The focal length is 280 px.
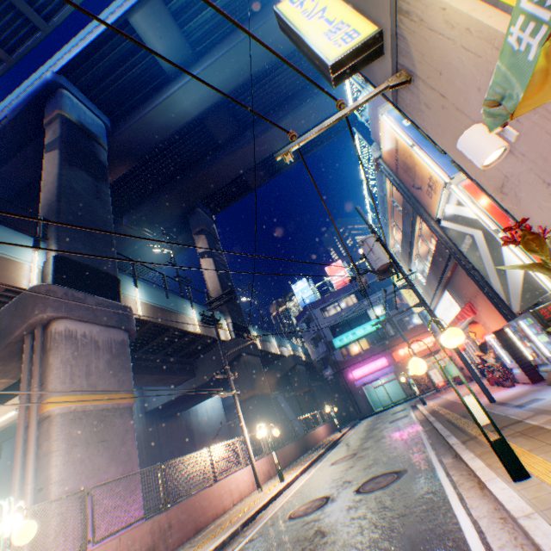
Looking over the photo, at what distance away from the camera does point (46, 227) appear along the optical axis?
40.7 feet

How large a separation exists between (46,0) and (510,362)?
2842 centimetres

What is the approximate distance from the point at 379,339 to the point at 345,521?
107ft

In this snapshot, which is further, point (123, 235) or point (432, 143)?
point (432, 143)

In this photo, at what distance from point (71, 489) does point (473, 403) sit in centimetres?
1044

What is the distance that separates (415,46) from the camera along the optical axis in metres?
3.62

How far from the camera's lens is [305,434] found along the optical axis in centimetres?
2097

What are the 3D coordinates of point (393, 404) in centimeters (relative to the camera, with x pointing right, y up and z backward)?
(1327, -1442, -3088)

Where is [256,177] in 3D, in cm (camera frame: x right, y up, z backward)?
(-206, 1086, -3062)

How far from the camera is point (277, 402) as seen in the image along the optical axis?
212 feet

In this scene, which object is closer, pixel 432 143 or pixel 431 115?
pixel 431 115

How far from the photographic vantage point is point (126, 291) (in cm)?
1478

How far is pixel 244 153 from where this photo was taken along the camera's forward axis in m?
25.9

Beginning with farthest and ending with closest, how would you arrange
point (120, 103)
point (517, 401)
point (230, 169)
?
1. point (230, 169)
2. point (120, 103)
3. point (517, 401)

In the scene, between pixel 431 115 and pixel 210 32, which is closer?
pixel 431 115

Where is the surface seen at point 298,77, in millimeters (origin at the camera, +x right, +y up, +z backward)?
(1953, 16910, -23578)

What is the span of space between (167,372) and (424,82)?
817 inches

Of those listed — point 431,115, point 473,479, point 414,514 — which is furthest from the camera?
point 473,479

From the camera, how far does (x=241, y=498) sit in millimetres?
11359

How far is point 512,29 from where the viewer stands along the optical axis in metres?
1.63

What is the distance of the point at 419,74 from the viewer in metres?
3.82

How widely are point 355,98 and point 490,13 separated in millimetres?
27020

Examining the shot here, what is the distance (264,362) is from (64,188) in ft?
84.6
